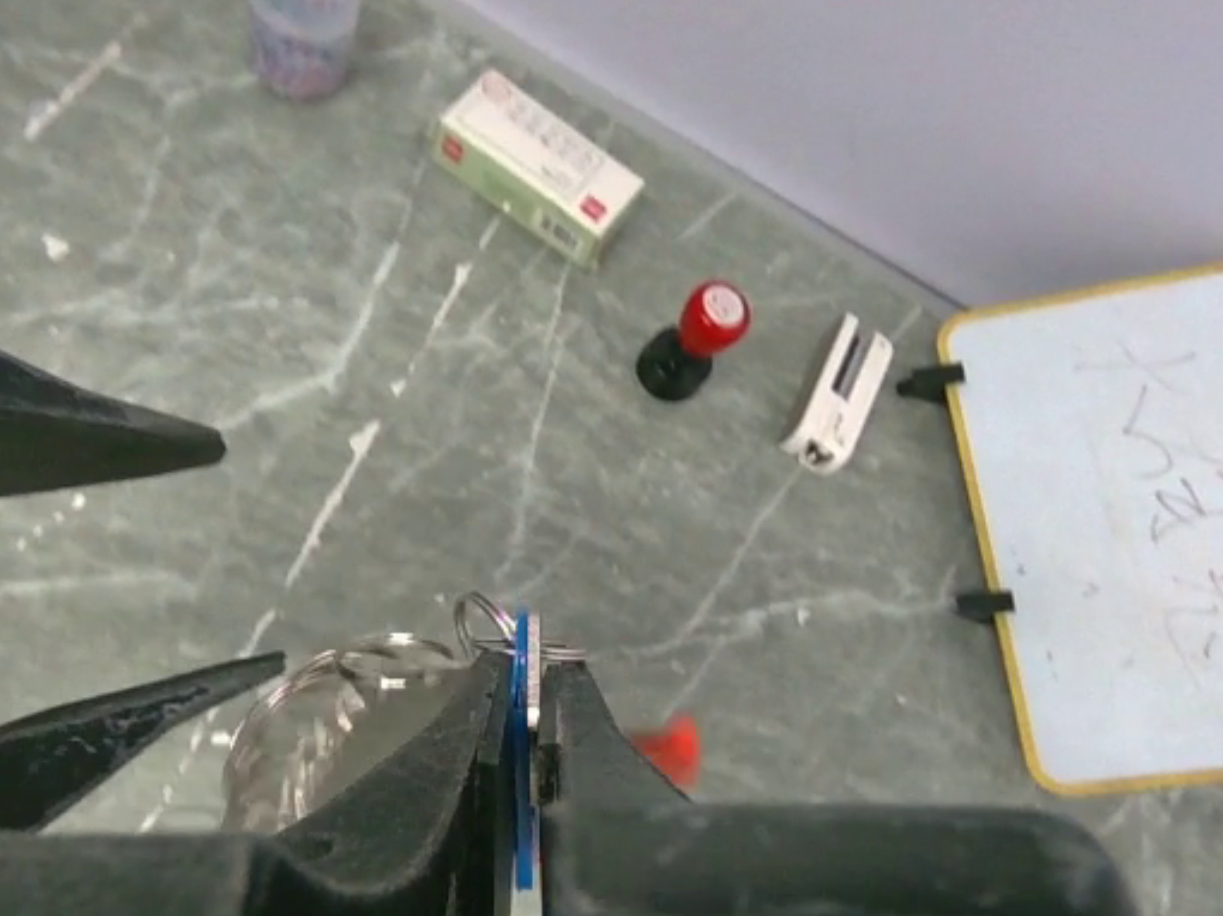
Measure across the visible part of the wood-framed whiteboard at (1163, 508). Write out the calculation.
Real span: about 29.7 cm
Edge pixels: (1120, 283), (1216, 777)
Apparent span = sqrt((1216 - 1120)^2 + (777 - 283)^2) = 503 px
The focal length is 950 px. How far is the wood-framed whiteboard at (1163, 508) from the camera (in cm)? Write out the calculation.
Distance = focal length * real span / apparent span = 950 * 29.7 / 503 = 56.1 cm
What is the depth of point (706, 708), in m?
0.503
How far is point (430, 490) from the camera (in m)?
0.490
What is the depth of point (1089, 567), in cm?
54.7
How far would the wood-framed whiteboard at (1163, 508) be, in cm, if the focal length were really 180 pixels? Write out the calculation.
Distance = focal length * real span / apparent span = 180 * 29.7 / 503 = 10.6 cm
